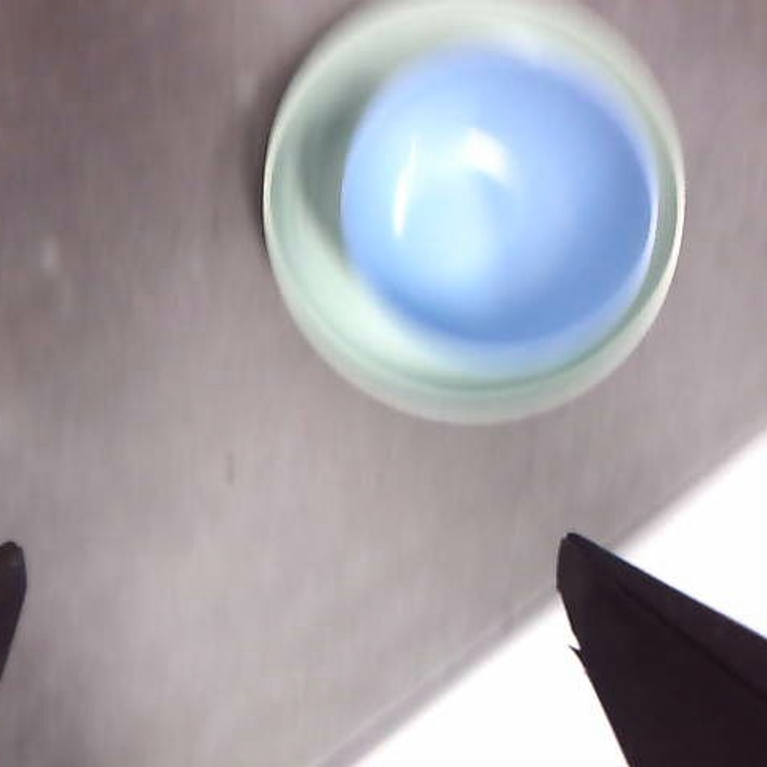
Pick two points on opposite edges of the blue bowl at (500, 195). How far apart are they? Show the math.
Real size ~ 13.0 cm
Opposite edges: (415, 327), (587, 77)
Apparent size = sqrt((587 - 415)**2 + (327 - 77)**2) = 303 px
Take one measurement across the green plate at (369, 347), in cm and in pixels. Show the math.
Real size ~ 20.3 cm
Opposite edges: (264, 211), (683, 211)
Apparent size = 683 - 264 = 419 px
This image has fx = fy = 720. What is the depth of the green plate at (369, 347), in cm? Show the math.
Depth = focal length * real size / apparent size = 720 * 20.3 / 419 = 34.9 cm
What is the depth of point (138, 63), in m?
0.349
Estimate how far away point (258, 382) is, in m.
0.358
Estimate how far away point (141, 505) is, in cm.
35.6
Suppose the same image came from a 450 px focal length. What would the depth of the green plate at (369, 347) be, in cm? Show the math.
Depth = focal length * real size / apparent size = 450 * 20.3 / 419 = 21.8 cm
